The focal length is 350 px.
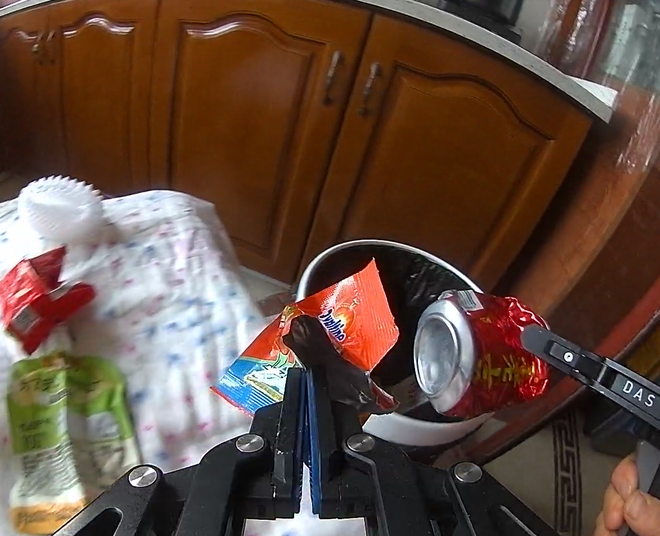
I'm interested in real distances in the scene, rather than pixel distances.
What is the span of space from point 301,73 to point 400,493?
658mm

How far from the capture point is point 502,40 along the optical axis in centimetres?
41.9

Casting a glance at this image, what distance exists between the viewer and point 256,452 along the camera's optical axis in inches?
2.76

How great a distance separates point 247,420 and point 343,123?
563mm

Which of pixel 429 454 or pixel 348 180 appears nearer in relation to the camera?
pixel 429 454

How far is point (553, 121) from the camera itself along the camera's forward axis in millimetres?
494

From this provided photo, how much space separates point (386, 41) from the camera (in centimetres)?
50.3

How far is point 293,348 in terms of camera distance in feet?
0.380

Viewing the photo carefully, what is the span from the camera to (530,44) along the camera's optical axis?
0.792m

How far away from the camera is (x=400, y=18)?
46.9 centimetres

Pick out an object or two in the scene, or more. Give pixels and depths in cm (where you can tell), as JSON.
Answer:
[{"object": "can", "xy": [479, 363], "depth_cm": 20.4}, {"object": "round bin", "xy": [373, 428]}, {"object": "white fluted paper cup", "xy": [60, 209], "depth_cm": 23.4}, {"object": "limp green pouch", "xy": [60, 419], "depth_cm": 13.7}, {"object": "folded red carton", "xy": [37, 302], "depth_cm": 16.5}]

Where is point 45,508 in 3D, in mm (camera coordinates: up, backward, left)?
(-125, -99, 146)

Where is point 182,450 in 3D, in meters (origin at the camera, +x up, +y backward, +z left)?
(-0.107, -0.169, 0.085)

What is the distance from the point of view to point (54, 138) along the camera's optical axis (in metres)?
0.776

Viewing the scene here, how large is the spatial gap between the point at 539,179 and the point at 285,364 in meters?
0.644

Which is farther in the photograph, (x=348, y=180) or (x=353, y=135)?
(x=348, y=180)

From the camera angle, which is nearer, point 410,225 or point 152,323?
point 152,323

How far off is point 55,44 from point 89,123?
0.295 meters
